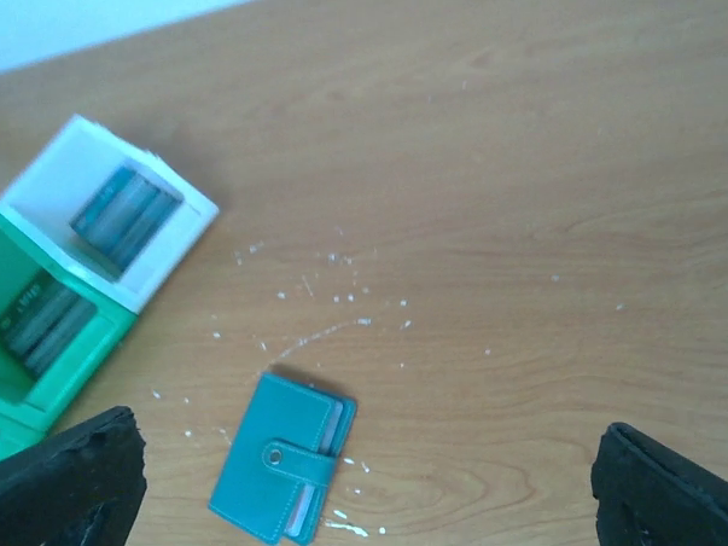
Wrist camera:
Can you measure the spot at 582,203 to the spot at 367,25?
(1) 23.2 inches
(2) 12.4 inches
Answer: 2
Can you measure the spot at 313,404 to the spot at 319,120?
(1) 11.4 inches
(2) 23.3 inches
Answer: 1
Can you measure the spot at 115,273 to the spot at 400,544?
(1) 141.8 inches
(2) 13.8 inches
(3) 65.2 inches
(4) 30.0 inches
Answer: 2
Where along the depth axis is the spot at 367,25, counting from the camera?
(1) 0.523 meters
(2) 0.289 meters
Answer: 1
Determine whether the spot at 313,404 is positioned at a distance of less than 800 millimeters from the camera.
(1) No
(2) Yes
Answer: 2
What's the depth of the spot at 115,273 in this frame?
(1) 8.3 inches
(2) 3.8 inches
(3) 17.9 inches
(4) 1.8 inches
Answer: 3
